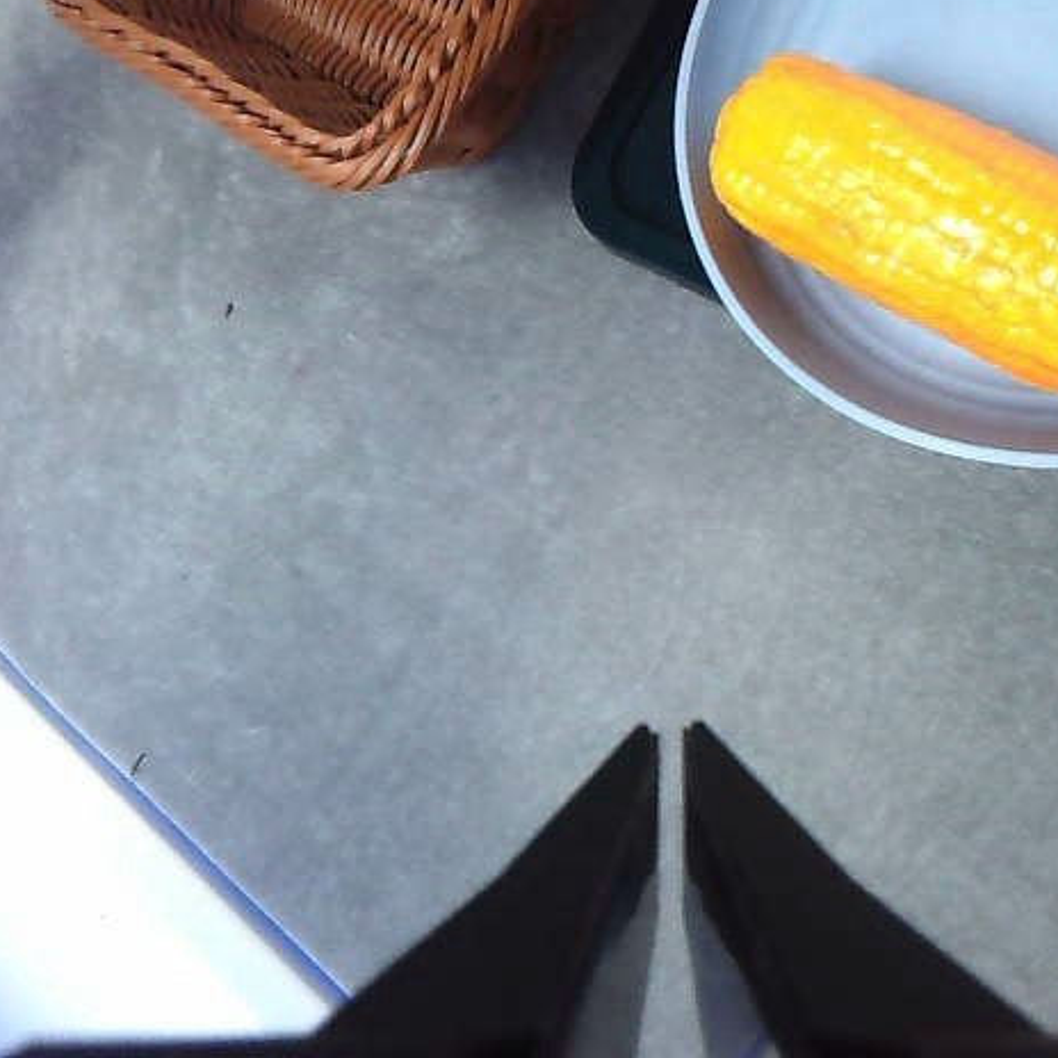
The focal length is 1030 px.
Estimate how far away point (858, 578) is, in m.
0.263
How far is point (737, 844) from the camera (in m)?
0.089
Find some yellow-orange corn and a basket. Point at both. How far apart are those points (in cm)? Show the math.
Yellow-orange corn: at (917, 204), depth ~ 22.4 cm
Basket: at (365, 76), depth ~ 35.0 cm
Difference in the image plane ~ 17.6 cm
Depth difference = 35.0 - 22.4 = 12.6 cm
Total distance = sqrt(difference in the image plane**2 + depth difference**2) = sqrt(17.6**2 + 12.6**2) = 21.6 cm
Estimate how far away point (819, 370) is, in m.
0.249
